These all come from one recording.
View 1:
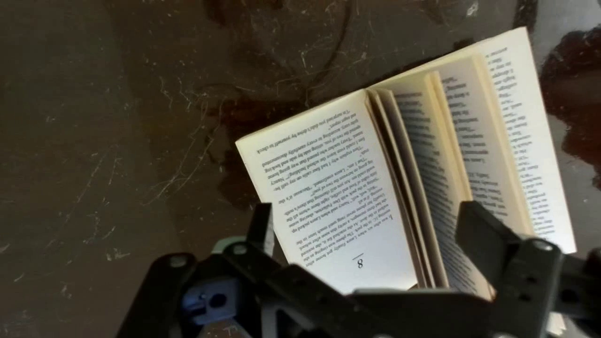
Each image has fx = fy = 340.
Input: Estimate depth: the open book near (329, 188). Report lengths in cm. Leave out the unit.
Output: 25.1
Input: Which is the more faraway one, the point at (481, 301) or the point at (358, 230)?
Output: point at (358, 230)
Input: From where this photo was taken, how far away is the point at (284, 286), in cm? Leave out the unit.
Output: 9.0
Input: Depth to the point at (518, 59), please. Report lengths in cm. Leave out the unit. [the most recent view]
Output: 21.0
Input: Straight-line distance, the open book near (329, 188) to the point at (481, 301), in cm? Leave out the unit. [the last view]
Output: 16.4
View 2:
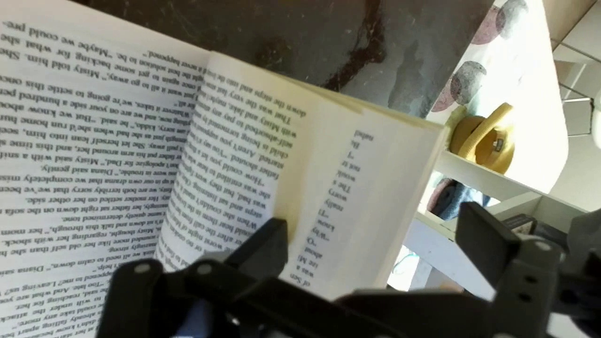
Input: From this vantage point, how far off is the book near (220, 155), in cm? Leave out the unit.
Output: 15.8
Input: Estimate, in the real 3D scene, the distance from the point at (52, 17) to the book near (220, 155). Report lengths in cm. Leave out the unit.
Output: 8.4
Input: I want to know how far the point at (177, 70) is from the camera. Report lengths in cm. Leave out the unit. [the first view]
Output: 25.8
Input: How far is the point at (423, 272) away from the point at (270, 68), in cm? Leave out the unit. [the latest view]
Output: 30.6
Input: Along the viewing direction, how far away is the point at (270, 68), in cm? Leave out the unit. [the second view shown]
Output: 21.0
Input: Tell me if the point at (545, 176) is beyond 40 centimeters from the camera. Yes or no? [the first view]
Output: no
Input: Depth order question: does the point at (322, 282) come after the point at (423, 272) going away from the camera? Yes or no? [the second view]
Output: no
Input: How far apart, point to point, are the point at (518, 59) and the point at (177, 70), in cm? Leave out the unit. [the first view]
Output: 23.0
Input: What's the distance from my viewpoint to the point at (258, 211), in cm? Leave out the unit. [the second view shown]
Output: 15.8
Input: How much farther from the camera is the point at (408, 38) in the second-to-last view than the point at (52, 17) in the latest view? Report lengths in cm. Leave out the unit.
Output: 14.0
